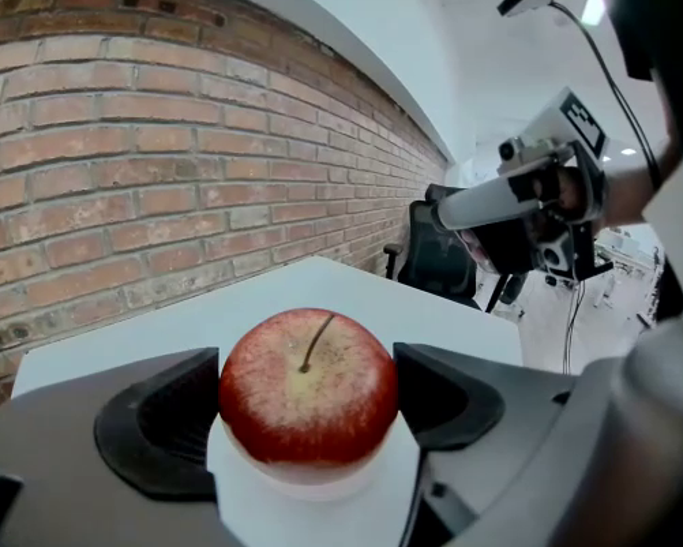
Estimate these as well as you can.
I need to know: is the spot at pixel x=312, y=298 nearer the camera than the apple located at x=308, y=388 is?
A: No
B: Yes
A
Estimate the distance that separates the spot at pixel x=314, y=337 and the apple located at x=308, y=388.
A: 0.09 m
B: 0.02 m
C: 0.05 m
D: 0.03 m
B
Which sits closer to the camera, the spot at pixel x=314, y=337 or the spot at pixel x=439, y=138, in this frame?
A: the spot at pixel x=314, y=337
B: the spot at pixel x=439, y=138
A
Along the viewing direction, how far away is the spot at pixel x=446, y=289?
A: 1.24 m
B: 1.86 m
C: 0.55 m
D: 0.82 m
A
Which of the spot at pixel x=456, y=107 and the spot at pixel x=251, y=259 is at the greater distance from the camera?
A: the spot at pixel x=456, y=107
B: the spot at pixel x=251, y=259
A
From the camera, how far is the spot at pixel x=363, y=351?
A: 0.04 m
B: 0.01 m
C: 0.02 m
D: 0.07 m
D
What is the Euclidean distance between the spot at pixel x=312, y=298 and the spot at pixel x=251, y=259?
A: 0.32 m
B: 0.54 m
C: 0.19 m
C
